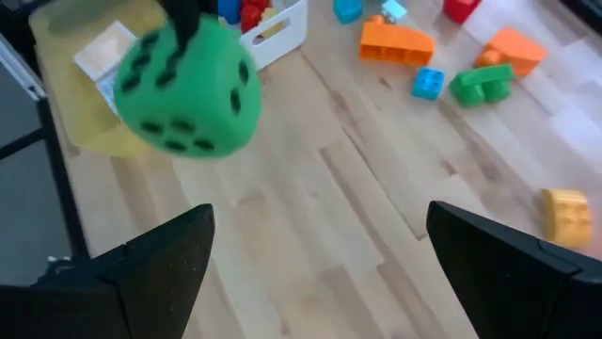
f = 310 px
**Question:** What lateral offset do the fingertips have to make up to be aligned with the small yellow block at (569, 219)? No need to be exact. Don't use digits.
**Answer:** Two hundred seventy-four millimetres right

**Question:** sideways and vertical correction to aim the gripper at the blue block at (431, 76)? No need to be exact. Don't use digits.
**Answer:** One hundred fifty-eight millimetres right; twenty-seven millimetres up

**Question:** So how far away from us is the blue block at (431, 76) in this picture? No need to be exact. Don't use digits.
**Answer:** Three hundred ninety-one millimetres

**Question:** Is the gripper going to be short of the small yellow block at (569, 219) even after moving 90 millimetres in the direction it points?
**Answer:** Yes

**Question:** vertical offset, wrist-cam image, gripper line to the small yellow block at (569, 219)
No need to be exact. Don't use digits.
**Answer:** One hundred nine millimetres down

